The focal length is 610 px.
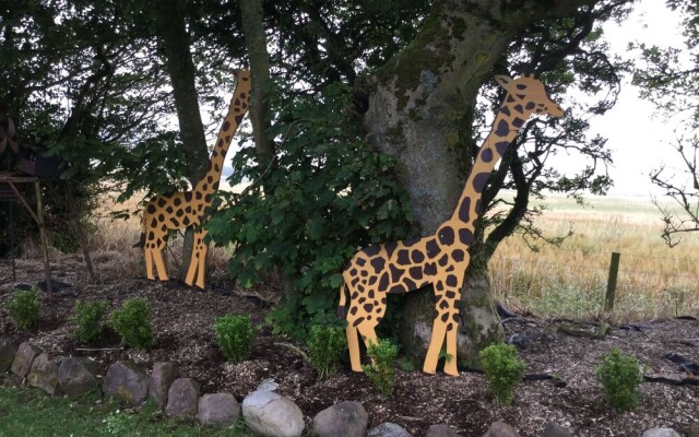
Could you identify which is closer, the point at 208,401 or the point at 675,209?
the point at 208,401

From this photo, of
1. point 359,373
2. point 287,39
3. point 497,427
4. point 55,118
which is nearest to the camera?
point 497,427

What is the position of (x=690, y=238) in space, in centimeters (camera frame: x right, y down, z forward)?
(722, 43, 1288)

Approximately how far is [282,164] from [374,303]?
133cm

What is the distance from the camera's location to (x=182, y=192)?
697 cm

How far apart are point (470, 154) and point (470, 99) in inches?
17.1

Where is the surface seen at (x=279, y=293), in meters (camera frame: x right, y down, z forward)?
(-0.80, 0.85, 6.93)

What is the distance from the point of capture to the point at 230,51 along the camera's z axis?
296 inches

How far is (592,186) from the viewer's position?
6746 mm

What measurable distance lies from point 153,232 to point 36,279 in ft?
6.53

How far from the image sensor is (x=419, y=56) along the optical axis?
4.72 meters

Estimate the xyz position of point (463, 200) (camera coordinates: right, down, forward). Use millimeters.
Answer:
(836, -132, 4461)

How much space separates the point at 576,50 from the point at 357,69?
2490 mm

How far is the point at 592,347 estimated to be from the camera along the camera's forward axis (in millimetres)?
5328

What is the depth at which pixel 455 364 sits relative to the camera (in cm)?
442

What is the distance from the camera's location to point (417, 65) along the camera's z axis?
15.4ft

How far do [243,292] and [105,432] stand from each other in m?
3.06

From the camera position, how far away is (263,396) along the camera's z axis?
407 cm

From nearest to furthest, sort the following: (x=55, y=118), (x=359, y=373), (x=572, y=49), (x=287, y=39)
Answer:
1. (x=359, y=373)
2. (x=572, y=49)
3. (x=287, y=39)
4. (x=55, y=118)

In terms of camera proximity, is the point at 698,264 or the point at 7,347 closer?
the point at 7,347

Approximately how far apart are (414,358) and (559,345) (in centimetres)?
154

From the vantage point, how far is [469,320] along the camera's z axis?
4660 millimetres

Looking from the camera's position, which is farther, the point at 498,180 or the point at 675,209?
the point at 675,209
